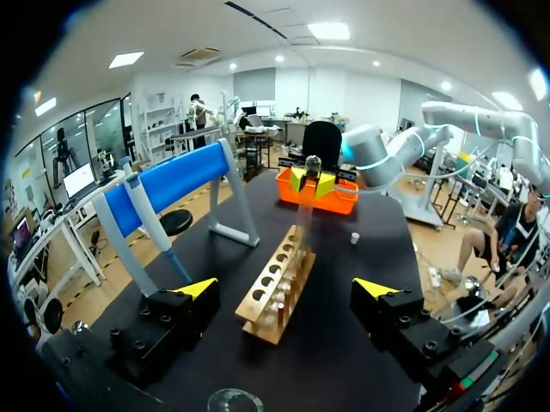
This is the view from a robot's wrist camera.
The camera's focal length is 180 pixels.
Question: does the camera sit more than 0.7 metres from the rack @ (278, 287)
Answer in JSON.
Answer: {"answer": false}

Question: how far away is point (352, 70) from the camera in this shot
[metres] Roughly is fine. Answer in JSON.
Answer: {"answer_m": 3.5}

Question: Report the depth value at point (305, 61). [metres] Roughly is fine. Answer in JSON.
Answer: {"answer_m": 3.5}

